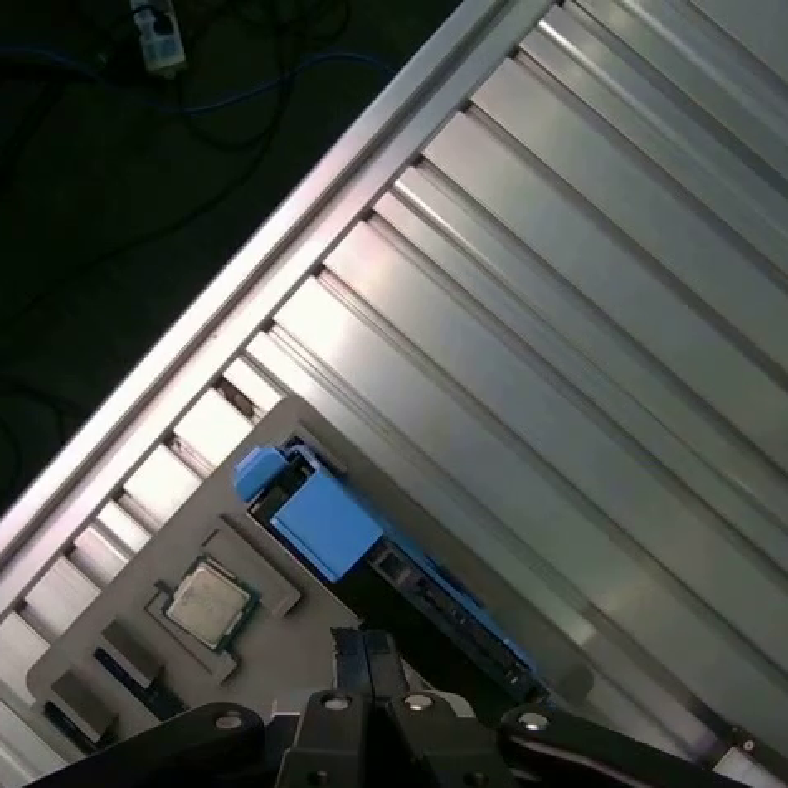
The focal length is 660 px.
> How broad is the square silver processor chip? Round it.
3 centimetres
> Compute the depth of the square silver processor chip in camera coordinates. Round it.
33 centimetres
